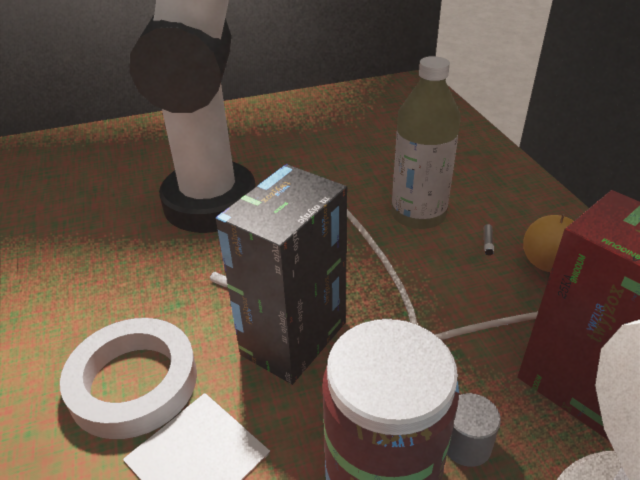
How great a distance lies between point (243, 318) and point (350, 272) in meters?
0.165

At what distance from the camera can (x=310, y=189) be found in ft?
1.517

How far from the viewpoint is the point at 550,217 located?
603 millimetres

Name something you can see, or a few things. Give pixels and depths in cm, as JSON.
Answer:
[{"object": "jar", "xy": [388, 403], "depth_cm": 33.7}]

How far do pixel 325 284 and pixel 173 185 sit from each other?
293 millimetres

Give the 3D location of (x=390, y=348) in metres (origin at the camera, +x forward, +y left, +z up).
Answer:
(0.368, -0.045, -0.069)

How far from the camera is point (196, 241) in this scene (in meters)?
0.673

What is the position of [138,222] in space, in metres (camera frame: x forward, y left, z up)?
(0.704, 0.222, 0.021)

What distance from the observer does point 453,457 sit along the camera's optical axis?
0.453m

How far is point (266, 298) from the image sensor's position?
1.506 ft

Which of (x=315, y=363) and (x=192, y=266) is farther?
(x=192, y=266)

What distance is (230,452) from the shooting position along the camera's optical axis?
1.521 feet

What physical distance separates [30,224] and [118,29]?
32.0 centimetres

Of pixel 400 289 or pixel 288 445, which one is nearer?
pixel 288 445

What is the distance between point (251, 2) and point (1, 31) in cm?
35.0

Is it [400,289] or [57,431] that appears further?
[400,289]

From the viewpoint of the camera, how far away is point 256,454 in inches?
18.17

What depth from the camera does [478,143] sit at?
828mm
